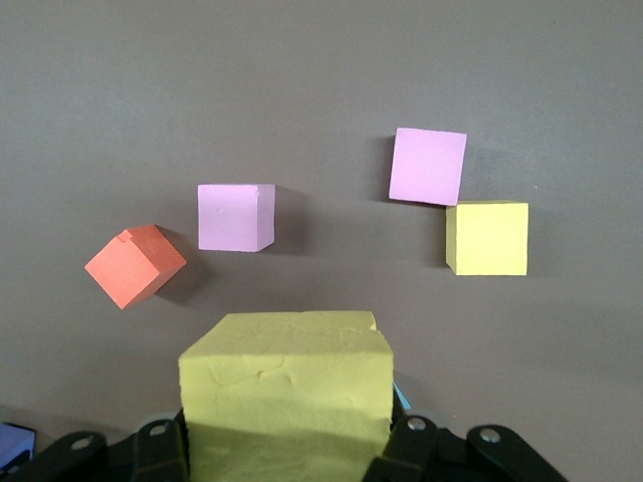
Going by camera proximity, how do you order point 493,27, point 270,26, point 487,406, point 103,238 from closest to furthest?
point 493,27, point 270,26, point 487,406, point 103,238

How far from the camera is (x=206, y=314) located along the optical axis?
451 millimetres

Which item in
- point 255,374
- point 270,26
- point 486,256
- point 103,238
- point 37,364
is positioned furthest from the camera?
point 37,364

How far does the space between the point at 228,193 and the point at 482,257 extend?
237 mm

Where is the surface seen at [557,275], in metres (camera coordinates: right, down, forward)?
(0.234, 0.033, 0.386)

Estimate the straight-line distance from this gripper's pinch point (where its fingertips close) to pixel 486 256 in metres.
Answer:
0.236

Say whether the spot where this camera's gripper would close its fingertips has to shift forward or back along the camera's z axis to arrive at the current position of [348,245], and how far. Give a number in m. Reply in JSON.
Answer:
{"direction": "forward", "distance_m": 0.250}

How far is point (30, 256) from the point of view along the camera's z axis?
47.0cm

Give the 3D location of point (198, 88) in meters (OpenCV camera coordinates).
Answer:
(-0.133, -0.164, 0.412)

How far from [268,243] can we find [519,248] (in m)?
0.238

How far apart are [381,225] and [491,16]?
0.727ft

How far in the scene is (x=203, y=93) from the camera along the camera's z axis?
0.412 m

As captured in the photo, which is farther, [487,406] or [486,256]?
[487,406]

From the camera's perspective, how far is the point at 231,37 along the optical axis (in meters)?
0.398

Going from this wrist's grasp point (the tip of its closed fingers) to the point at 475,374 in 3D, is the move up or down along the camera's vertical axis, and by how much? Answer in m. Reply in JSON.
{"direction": "down", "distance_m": 0.081}

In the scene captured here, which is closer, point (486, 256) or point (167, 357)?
point (486, 256)

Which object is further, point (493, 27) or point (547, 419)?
point (547, 419)

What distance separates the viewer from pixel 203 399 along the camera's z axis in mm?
113

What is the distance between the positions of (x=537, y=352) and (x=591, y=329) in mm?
57

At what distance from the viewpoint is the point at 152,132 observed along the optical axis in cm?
42.7

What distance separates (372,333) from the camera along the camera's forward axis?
12.9 cm

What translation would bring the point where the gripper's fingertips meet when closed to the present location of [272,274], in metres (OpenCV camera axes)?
(-0.045, -0.024, 0.268)

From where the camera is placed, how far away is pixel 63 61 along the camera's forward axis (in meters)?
0.429

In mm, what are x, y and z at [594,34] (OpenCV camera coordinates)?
(246, -189, 350)

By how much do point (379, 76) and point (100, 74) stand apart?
0.999 feet

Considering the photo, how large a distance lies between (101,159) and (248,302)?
234 millimetres

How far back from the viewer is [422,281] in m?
0.408
